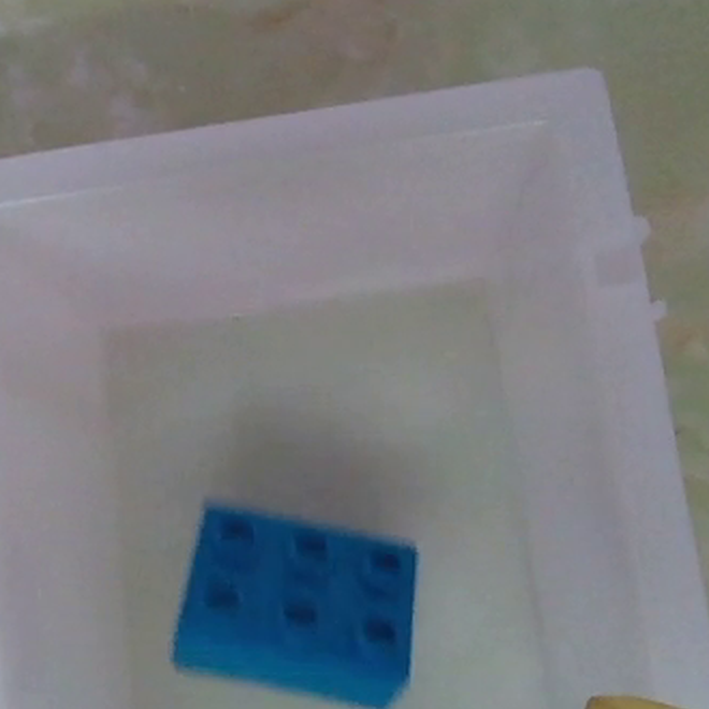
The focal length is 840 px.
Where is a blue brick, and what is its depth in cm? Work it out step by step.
Position in the image: (295, 604)
Edge pixels: (188, 583), (411, 629)
Apparent size = sqrt((411 - 188)^2 + (629 - 583)^2) = 228 px
Physical size: about 4.6 cm
Depth = focal length * physical size / apparent size = 840 * 4.6 / 228 = 16.9 cm
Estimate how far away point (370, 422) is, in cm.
21.0
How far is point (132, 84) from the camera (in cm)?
23.6
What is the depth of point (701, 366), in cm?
20.6
